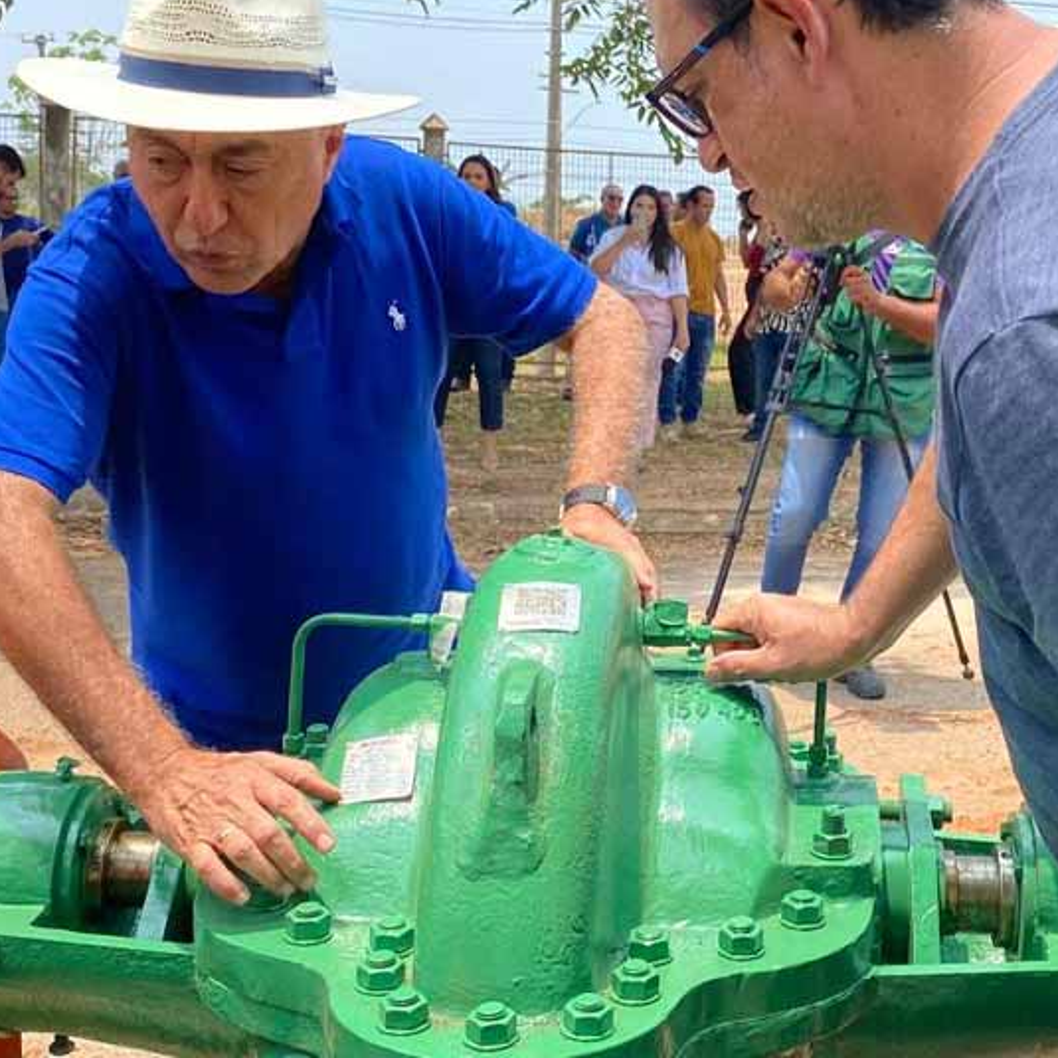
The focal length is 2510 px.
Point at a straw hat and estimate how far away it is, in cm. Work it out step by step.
Location: (214, 54)
Edge pixels: (22, 62), (410, 97)
Span in pixels = √((410 − 22)² + (97 − 62)²) = 390 px
Real span ≈ 37.1 cm
Distance from the camera = focal length × real span ÷ span in pixels = 2510 × 37.1 ÷ 390 = 238.8 cm
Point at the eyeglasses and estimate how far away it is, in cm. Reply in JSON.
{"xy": [669, 86], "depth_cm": 194.8}
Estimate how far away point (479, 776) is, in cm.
189.2
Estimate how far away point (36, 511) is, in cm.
222.9
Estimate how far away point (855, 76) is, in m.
1.889
